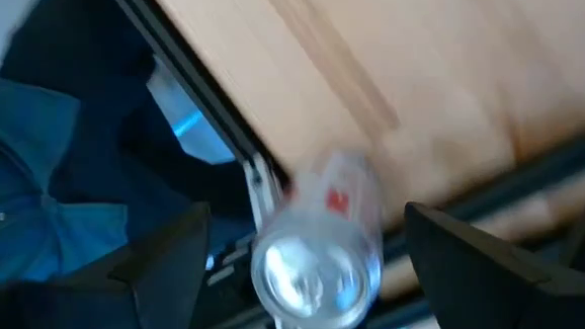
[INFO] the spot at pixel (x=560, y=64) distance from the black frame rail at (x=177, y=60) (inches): 11
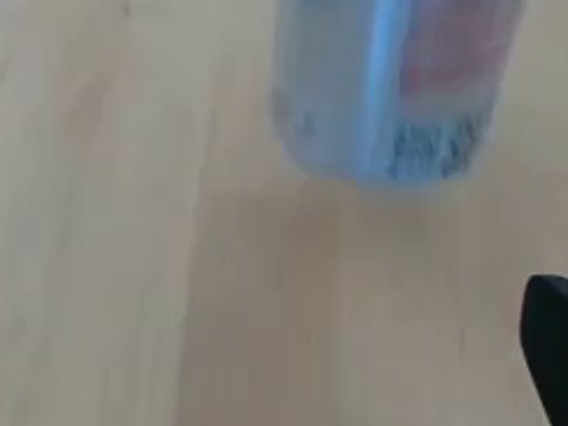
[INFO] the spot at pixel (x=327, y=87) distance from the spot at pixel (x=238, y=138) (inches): 3
